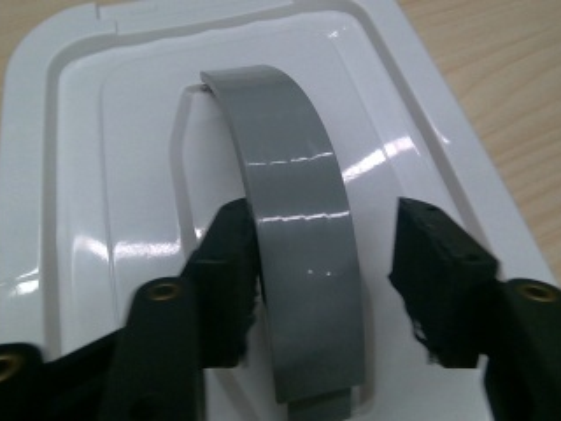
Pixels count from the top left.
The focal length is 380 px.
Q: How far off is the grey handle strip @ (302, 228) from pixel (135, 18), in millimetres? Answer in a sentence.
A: The straight-line distance between pixel (135, 18) and the grey handle strip @ (302, 228) is 138 mm.
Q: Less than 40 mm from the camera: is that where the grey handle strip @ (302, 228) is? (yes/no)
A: no
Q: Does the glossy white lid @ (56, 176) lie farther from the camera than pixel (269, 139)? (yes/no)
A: yes
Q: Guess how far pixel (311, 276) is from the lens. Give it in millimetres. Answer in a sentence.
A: By my estimate, pixel (311, 276) is 90 mm from the camera.
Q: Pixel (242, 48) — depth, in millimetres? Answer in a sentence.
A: Pixel (242, 48) appears at a camera distance of 165 mm.
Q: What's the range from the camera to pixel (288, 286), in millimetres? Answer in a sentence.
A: In camera coordinates, pixel (288, 286) has a depth of 85 mm.
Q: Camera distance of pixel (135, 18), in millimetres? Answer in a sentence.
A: Pixel (135, 18) sits 170 mm from the camera.
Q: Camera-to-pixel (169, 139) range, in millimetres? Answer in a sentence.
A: The z-distance from the camera to pixel (169, 139) is 149 mm.
